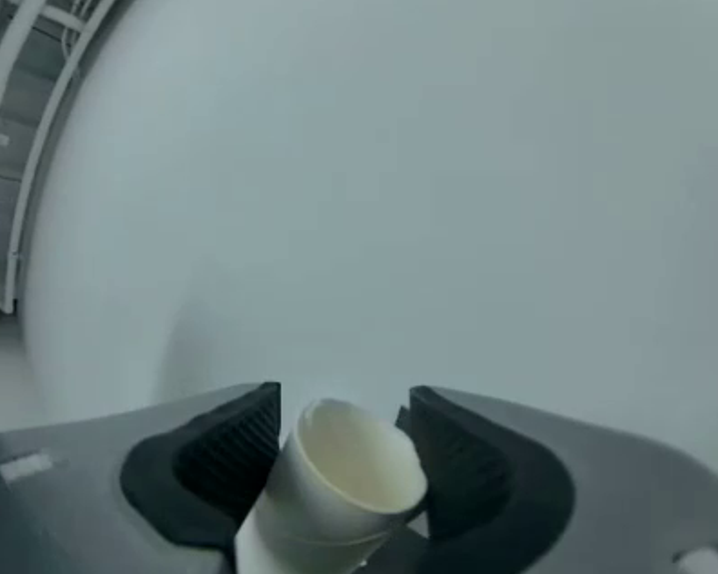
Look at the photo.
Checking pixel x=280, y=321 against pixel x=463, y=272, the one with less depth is pixel x=463, y=272.
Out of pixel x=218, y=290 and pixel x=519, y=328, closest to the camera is pixel x=519, y=328.
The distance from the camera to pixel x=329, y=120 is twenty-five centimetres.
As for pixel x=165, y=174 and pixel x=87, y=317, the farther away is pixel x=87, y=317.
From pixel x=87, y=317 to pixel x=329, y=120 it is sixty-three centimetres.
